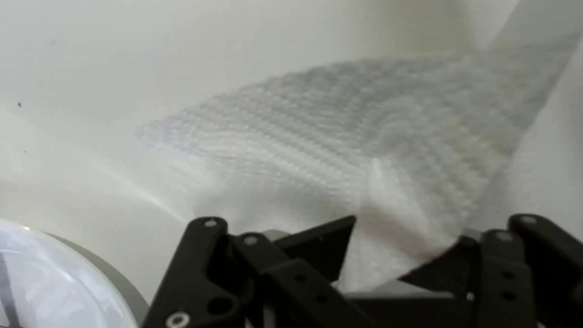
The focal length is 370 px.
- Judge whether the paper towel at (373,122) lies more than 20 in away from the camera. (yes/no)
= No.
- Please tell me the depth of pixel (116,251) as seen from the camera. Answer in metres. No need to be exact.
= 0.22
